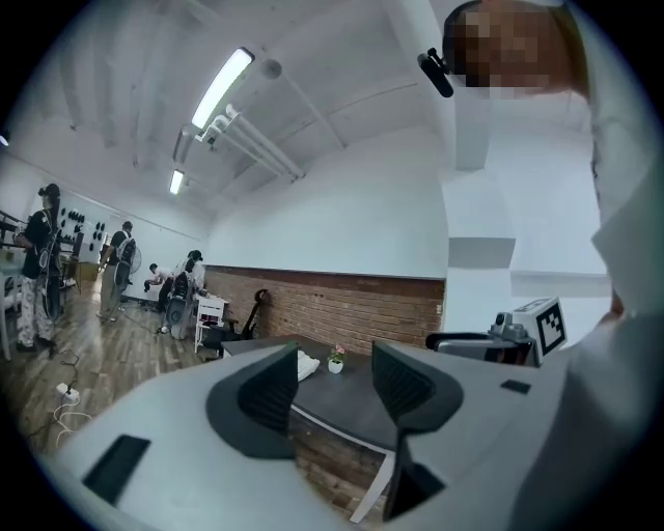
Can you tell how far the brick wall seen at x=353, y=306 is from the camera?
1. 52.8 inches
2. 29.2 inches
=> 1
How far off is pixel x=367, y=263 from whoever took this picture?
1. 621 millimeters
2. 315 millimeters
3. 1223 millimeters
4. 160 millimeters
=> 3
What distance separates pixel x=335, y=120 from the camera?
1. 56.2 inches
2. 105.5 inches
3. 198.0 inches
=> 1
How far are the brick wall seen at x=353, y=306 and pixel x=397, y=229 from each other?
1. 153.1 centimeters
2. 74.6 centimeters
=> 2
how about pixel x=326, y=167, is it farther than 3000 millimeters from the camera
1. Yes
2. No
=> 2
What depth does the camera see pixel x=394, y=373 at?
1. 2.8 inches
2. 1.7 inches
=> 1
